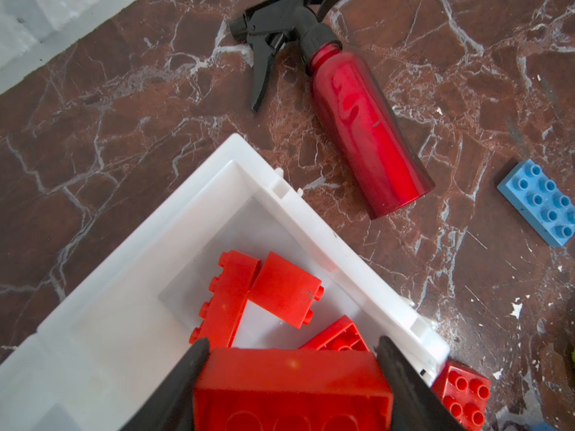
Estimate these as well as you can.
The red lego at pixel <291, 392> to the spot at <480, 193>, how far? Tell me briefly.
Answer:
Roughly 21.8cm in a straight line.
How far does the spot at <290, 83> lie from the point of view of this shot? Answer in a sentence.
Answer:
That's 20.7cm.
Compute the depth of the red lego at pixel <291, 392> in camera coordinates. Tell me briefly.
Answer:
Looks like 7.1cm.
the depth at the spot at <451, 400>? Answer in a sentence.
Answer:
I'd estimate 16.3cm.
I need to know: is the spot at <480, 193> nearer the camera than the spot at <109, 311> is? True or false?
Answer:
False.
